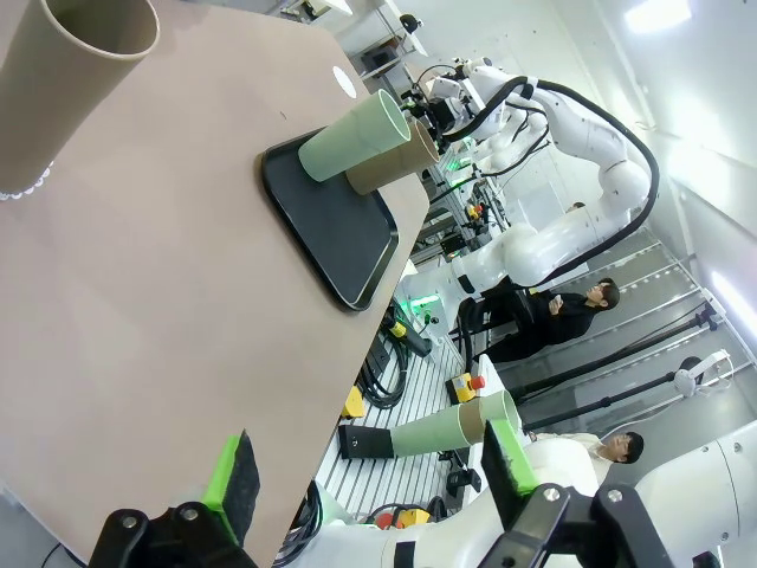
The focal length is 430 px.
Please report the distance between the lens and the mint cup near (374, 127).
Looks like 555 mm.

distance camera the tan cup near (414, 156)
703 mm.

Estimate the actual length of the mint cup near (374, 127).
Approximately 170 mm.

